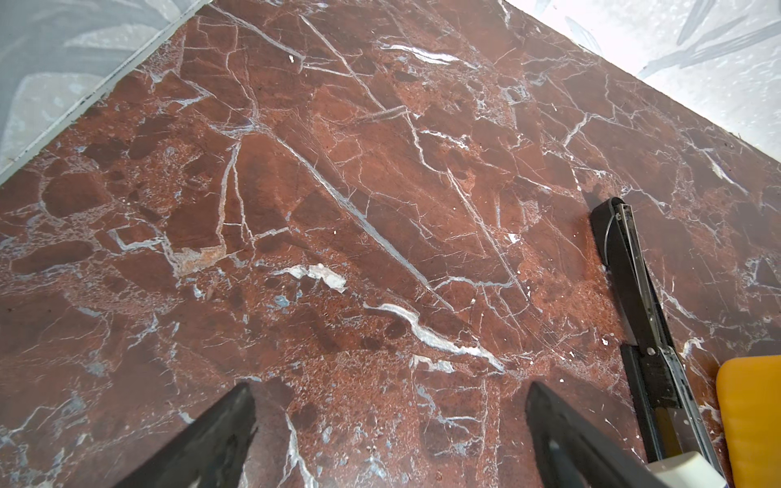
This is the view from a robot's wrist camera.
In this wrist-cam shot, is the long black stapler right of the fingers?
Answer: Yes.
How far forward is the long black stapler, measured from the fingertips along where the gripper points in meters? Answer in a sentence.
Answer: Ignoring sideways offset, the long black stapler is ahead of the fingertips along the gripper's pointing direction by 0.07 metres.
